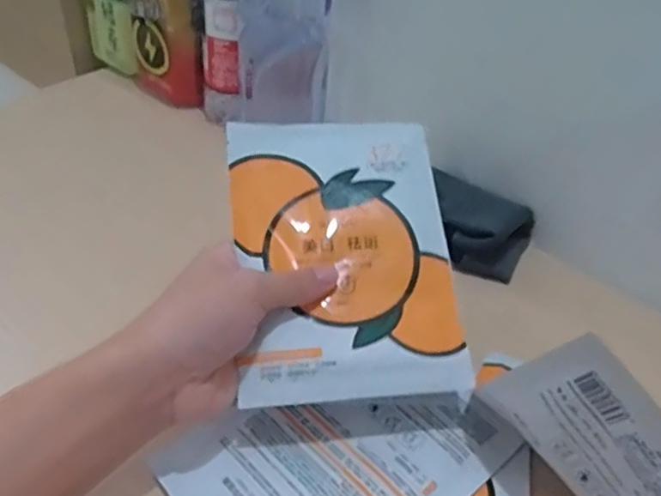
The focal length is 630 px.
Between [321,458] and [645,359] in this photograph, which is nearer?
[321,458]

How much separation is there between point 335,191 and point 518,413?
0.564ft

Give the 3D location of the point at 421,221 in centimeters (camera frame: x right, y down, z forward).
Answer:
(5.6, -1.6, 39.5)

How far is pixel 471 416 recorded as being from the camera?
1.250ft

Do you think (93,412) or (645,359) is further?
(645,359)

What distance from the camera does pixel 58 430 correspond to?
286 millimetres

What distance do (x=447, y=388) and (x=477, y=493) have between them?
2.27 inches

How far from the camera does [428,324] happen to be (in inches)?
14.31

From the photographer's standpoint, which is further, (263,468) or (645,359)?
(645,359)

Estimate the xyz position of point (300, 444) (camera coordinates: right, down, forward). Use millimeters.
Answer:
(-17, 112, 362)

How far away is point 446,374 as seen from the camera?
1.172 feet

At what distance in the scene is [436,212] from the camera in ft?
1.31

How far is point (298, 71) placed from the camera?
1.800ft

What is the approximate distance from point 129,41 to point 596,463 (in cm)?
60.4

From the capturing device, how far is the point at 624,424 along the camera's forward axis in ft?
0.89

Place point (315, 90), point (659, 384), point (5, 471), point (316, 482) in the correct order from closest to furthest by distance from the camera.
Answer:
point (5, 471)
point (316, 482)
point (659, 384)
point (315, 90)

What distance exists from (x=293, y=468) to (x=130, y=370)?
0.11 metres

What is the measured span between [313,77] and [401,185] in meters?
0.20

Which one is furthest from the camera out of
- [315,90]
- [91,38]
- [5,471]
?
[91,38]

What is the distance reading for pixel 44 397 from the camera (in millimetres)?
291

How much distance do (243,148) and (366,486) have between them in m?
0.22

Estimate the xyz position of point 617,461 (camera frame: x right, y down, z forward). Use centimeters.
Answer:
(12.7, 9.4, 28.0)

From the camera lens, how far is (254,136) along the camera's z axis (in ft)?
1.36
